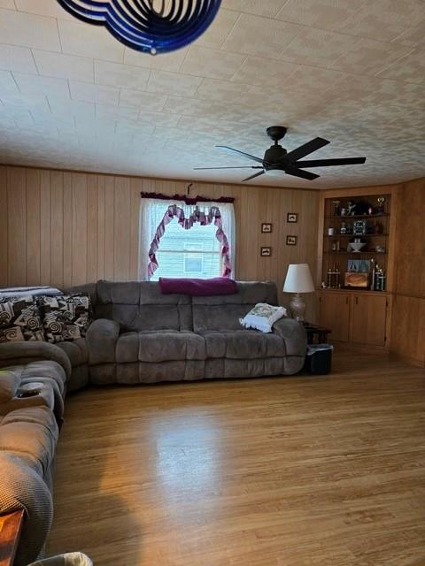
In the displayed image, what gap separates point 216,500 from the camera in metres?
2.06

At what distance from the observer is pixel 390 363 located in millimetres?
4898

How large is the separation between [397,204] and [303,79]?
3.50m

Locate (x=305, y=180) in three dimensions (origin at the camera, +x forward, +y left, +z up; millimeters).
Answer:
(5074, -1229, 1358)

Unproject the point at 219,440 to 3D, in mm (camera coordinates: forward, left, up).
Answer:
(2736, -48, -1132)

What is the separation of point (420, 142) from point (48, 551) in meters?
3.99

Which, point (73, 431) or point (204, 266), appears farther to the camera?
point (204, 266)

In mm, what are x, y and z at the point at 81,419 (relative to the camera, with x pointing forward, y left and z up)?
(3061, 1053, -1096)

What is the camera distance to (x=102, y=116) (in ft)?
9.79

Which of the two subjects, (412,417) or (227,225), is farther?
(227,225)

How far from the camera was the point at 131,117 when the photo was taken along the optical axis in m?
3.00

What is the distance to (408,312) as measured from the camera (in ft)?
16.3

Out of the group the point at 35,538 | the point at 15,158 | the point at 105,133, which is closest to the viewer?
the point at 35,538

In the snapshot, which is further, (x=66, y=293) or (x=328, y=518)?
(x=66, y=293)

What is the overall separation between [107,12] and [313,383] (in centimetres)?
373

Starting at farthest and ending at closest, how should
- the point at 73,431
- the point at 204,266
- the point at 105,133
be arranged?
the point at 204,266, the point at 105,133, the point at 73,431

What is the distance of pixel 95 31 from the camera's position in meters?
1.83

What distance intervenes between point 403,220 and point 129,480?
4.67m

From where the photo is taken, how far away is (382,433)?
2902 millimetres

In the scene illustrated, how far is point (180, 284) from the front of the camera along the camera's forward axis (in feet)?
15.6

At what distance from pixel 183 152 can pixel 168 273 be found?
1844 millimetres

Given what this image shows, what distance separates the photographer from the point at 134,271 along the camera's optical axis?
518 cm

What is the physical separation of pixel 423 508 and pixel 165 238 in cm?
410
